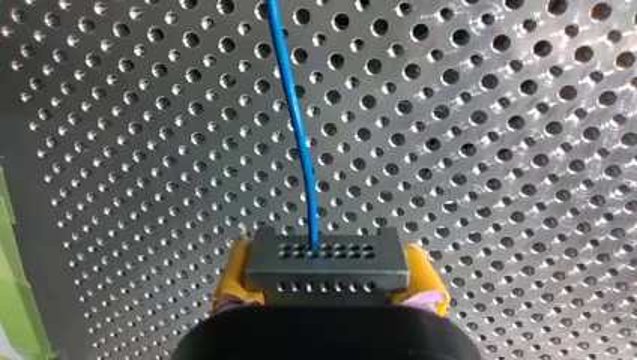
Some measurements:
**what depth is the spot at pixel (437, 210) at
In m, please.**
0.28 metres

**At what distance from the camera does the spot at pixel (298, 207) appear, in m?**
0.30 metres

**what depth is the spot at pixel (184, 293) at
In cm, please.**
37 centimetres

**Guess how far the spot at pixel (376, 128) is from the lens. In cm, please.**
26 centimetres

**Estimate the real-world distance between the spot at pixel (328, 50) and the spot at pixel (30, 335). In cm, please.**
40 centimetres

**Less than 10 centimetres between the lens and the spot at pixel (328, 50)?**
no

